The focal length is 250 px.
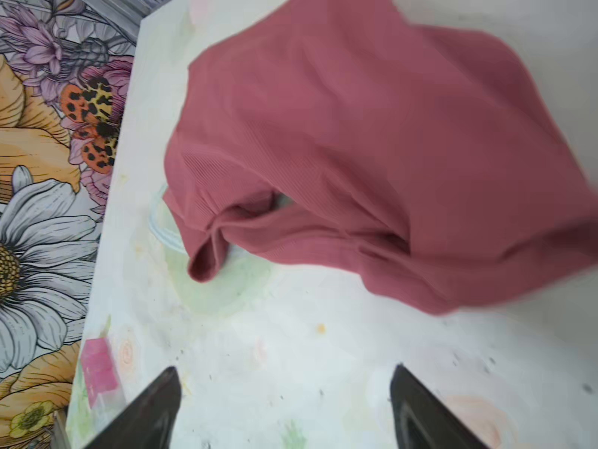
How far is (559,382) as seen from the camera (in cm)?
11.0

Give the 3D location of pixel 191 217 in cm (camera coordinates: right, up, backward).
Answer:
(-8.9, 0.5, -20.1)

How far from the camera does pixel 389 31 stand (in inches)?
4.77

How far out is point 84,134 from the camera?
43.1 cm

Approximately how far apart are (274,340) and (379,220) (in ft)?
0.397

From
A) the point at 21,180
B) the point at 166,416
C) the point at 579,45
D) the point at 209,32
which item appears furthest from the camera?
the point at 21,180

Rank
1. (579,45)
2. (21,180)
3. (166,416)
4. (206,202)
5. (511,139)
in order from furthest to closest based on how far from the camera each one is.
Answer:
(21,180) → (206,202) → (579,45) → (511,139) → (166,416)

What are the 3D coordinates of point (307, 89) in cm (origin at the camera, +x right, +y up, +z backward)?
(0.4, 6.5, -13.5)

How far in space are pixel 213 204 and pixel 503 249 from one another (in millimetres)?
168

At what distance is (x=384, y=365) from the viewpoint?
148 mm

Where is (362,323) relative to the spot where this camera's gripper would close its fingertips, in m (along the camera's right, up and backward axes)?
(0.046, -0.004, -0.067)

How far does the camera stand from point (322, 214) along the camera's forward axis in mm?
141

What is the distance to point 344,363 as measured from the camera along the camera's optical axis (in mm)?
161

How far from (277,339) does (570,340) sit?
0.523ft

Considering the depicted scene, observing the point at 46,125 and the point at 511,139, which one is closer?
the point at 511,139

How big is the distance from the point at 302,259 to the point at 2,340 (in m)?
0.561

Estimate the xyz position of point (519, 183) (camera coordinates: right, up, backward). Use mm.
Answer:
(82, 14, -100)

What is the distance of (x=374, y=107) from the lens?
0.401 ft

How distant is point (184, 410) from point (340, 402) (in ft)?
0.592

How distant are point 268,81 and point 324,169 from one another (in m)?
0.059

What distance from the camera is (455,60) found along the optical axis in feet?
0.380

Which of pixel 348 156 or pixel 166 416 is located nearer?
pixel 166 416

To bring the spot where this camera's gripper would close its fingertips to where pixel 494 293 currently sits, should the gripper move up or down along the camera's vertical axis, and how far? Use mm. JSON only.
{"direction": "up", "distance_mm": 27}

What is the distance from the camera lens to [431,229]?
0.116 m

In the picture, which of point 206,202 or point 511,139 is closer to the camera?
point 511,139

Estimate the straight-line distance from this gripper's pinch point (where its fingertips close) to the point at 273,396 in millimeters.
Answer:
118

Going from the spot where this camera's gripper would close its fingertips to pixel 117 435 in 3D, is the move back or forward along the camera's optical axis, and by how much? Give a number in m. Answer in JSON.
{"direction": "back", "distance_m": 0.033}
